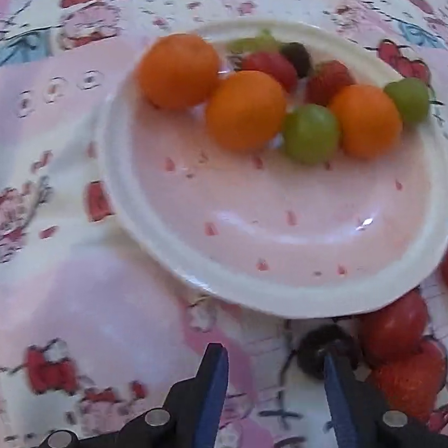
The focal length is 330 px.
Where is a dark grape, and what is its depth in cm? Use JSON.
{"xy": [316, 351], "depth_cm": 13.8}
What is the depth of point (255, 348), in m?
0.14
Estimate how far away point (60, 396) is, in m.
0.11
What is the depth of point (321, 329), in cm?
14.5
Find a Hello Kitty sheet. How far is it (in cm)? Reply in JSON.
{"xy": [2, 248], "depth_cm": 12.4}
